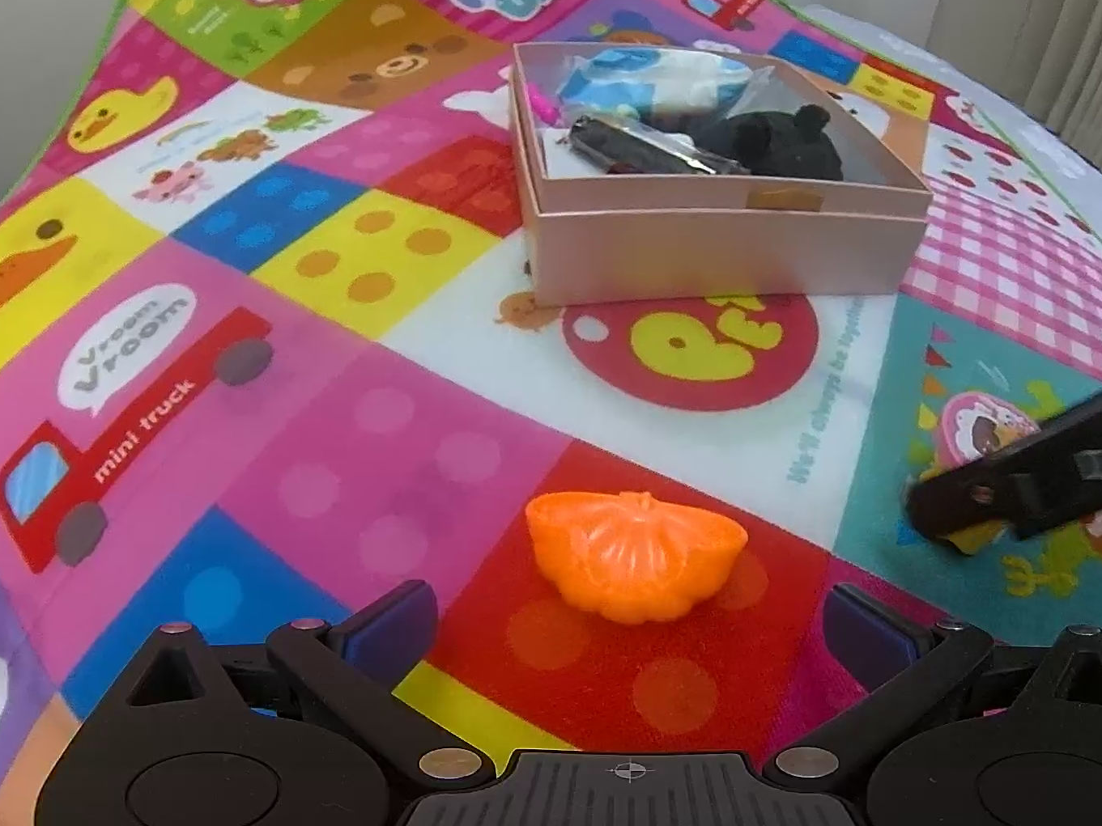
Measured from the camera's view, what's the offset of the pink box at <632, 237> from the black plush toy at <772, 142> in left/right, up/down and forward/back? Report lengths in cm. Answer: left: 7.1 cm; down: 6.5 cm; back: 2.8 cm
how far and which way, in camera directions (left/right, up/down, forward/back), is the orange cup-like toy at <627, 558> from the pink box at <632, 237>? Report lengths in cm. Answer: left: 0.2 cm; down: 11.7 cm; back: 8.9 cm
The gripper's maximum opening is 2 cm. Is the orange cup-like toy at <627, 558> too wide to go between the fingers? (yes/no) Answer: yes
